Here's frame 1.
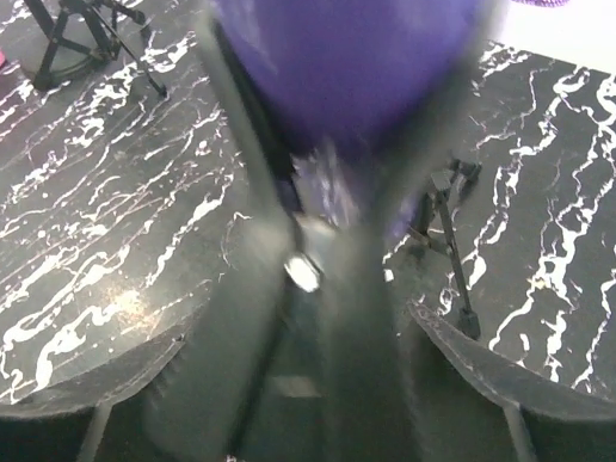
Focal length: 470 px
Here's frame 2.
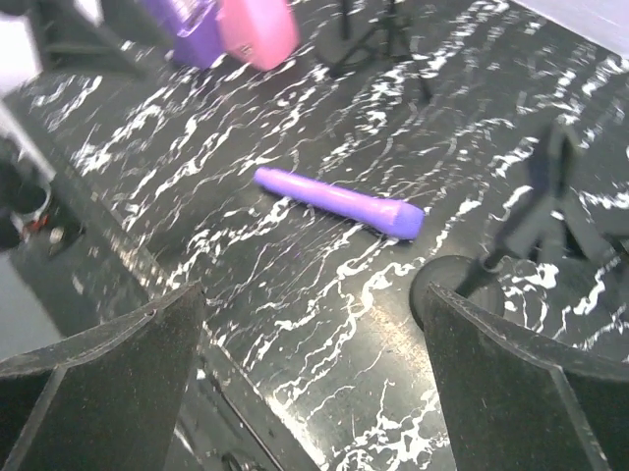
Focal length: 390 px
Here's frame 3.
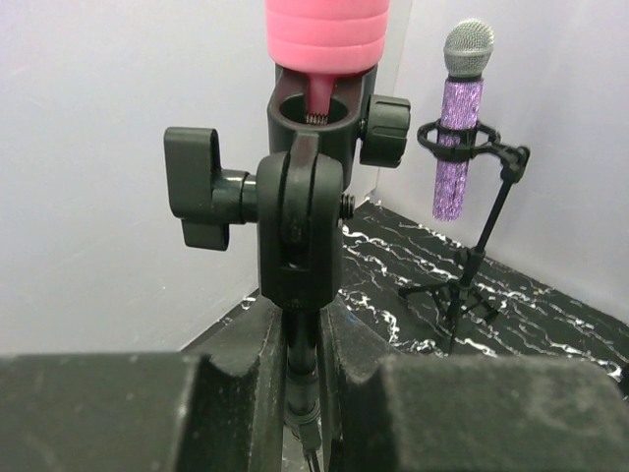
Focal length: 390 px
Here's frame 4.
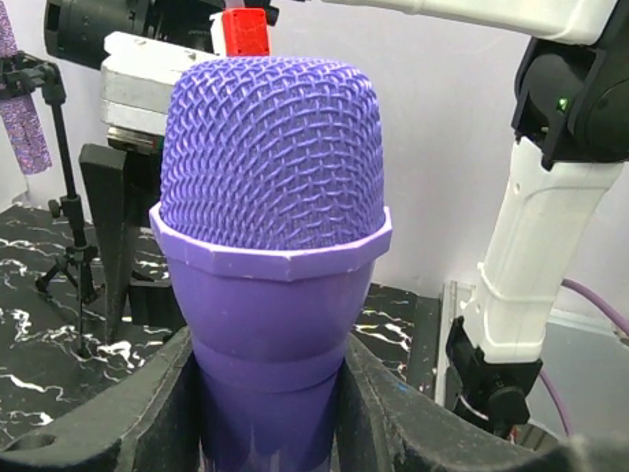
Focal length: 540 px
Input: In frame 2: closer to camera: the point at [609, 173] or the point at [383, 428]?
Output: The point at [383, 428].
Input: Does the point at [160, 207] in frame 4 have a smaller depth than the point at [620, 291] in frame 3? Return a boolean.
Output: True
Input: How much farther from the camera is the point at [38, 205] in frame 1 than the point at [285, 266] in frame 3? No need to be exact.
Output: 0.38 m.
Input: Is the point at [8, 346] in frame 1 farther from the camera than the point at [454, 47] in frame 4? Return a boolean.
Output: False
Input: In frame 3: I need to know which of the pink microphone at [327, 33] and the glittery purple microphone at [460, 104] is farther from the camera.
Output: The glittery purple microphone.
